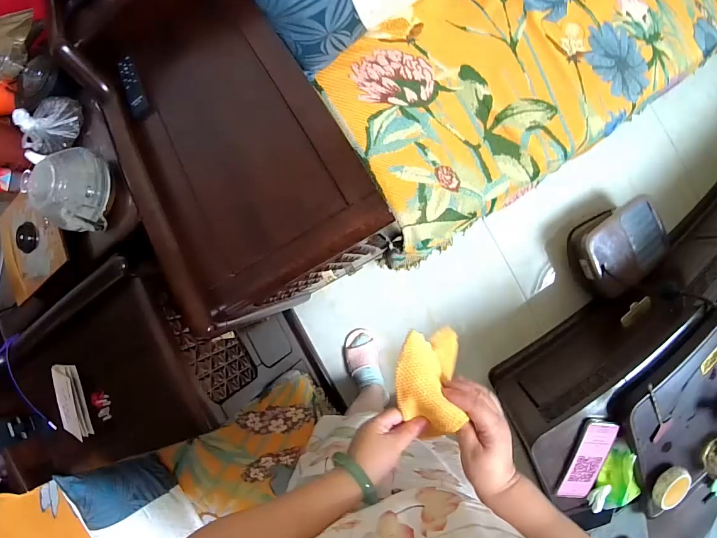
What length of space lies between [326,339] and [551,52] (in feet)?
3.191

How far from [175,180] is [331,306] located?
0.697 m

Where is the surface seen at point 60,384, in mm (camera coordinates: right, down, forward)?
(-562, 240, 560)

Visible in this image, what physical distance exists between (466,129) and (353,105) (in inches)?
9.23

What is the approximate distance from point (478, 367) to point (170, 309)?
880mm

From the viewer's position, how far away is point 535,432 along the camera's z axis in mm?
641

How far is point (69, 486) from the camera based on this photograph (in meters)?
0.608

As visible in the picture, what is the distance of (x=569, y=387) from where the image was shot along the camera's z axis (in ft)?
2.357

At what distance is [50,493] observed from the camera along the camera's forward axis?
1.912ft

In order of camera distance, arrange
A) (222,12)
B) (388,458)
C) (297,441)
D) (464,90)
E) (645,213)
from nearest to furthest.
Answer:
(388,458), (222,12), (464,90), (297,441), (645,213)

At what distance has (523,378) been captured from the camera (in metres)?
0.889

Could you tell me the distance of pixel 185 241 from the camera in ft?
1.785

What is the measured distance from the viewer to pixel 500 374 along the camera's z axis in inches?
39.91

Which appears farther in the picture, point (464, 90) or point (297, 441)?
point (297, 441)

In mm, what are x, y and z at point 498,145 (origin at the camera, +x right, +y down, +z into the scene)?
(283, -235, 704)

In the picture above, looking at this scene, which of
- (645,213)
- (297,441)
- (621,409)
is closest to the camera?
(621,409)

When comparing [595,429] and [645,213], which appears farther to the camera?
[645,213]

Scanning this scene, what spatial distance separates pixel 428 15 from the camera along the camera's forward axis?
0.710m

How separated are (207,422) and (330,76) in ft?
2.328

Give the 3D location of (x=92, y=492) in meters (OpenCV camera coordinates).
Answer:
(-0.590, 0.545, 0.633)

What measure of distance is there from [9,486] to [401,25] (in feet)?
4.666

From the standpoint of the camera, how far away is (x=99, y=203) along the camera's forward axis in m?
0.541
